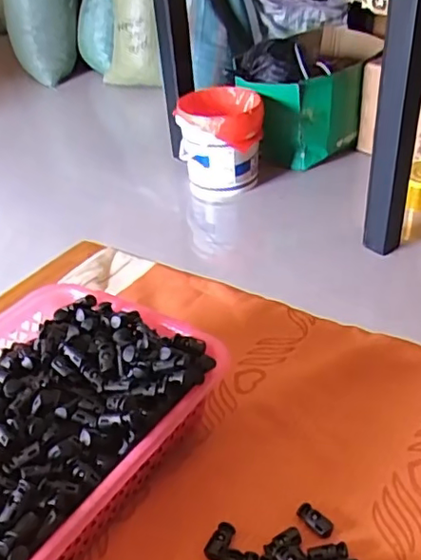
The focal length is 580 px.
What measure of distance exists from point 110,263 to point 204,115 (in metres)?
1.122

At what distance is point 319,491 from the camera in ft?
1.416

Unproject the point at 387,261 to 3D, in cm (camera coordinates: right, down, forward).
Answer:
(50.5, -5.2, 165.9)

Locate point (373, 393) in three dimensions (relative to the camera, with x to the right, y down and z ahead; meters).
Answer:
(0.146, 0.102, 0.511)

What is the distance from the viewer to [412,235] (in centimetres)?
178.4

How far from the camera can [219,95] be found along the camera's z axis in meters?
1.874

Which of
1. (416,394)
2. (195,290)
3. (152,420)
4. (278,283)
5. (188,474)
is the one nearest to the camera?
(152,420)

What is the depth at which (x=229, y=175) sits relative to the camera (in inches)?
73.08

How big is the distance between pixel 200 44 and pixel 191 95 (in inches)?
12.75

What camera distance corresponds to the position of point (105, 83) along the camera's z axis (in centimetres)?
274.7

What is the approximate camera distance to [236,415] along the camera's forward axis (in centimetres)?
49.6

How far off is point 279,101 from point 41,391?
1647 millimetres

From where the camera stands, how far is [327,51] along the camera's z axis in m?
2.313

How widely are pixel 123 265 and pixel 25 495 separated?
0.390m

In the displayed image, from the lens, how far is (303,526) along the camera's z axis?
40.6 centimetres

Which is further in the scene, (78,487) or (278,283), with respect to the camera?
(278,283)

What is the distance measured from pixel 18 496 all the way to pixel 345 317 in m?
1.542

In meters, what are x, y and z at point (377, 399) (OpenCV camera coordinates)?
(0.148, 0.106, 0.506)

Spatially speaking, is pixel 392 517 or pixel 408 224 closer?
pixel 392 517

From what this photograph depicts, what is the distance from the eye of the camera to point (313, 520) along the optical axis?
1.331 feet

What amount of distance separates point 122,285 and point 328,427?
316 millimetres

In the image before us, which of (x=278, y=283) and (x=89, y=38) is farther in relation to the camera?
(x=89, y=38)

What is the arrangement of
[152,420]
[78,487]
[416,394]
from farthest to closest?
1. [416,394]
2. [152,420]
3. [78,487]
